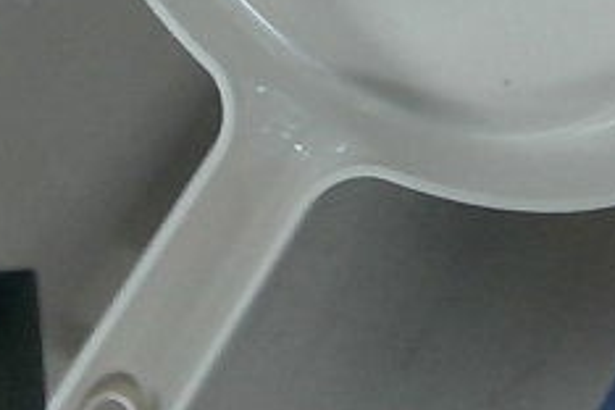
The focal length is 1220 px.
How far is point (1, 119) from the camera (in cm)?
38.6
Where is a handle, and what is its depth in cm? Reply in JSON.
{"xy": [156, 342], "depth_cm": 35.4}
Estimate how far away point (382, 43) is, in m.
0.370
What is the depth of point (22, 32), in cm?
38.7
